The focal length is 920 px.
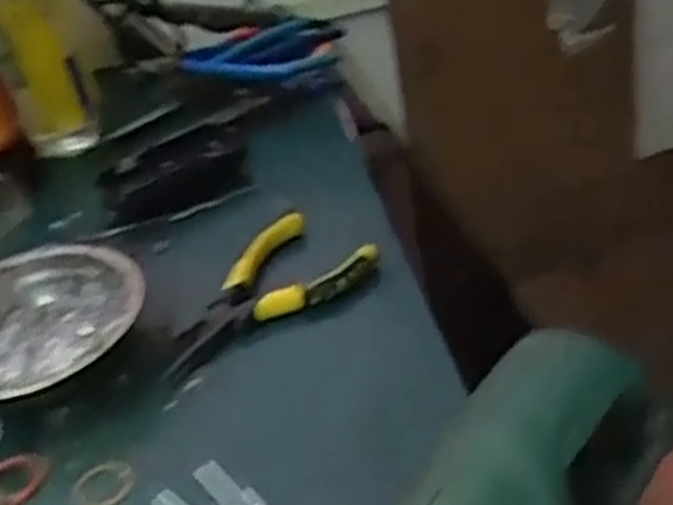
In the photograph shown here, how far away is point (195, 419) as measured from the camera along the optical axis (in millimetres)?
504

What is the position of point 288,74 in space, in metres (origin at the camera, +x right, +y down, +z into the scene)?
(-0.036, -0.131, 0.687)

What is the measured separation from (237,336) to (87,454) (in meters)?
0.105

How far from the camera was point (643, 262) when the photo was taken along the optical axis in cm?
94.8

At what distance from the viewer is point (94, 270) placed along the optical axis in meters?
0.572

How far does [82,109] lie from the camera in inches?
28.25

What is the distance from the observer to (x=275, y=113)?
68.0 cm

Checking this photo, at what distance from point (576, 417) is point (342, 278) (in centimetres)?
36.3

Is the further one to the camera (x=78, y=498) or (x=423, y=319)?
(x=423, y=319)

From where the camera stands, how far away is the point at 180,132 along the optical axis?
0.681 meters

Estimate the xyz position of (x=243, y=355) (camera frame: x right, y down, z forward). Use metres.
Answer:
(-0.053, 0.059, 0.527)

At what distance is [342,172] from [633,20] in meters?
0.360

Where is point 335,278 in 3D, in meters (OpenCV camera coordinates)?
(0.000, 0.016, 0.552)

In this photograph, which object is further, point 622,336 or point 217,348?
point 622,336

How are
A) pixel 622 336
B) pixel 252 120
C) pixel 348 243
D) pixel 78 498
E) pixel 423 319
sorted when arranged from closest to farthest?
pixel 78 498, pixel 423 319, pixel 348 243, pixel 252 120, pixel 622 336

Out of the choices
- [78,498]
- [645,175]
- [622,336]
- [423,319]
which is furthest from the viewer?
[622,336]

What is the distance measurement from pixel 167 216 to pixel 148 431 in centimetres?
18.9

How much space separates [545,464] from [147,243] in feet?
1.581

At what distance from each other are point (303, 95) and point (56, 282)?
235 mm

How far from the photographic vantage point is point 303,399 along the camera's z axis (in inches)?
19.93

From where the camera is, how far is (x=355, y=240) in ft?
1.959

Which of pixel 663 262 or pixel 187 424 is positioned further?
pixel 663 262

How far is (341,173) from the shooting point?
2.130ft
